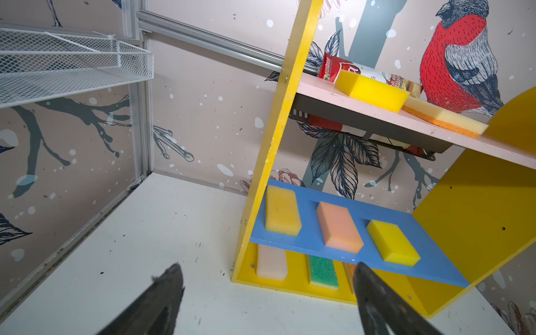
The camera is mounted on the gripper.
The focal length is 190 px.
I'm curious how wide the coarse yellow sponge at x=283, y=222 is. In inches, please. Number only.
2.8

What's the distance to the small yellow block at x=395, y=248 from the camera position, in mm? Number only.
390

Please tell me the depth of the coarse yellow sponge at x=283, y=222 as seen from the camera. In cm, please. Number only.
37.3

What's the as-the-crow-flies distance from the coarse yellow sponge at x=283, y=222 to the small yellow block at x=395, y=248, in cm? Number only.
24.0

